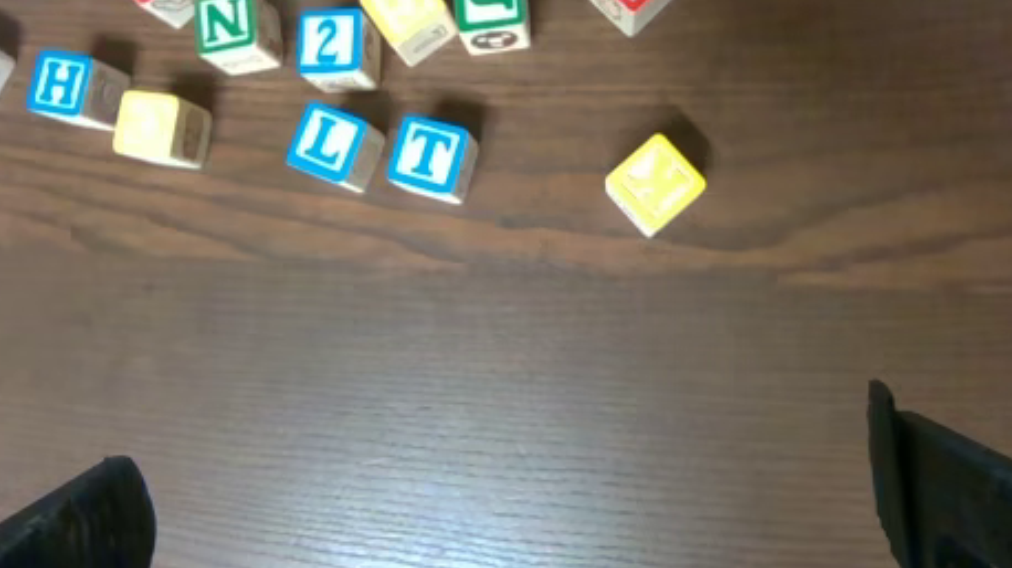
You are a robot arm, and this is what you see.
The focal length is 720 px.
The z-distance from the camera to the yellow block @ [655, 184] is 29.3 centimeters.
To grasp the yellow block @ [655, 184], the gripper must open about 3.2 centimeters.
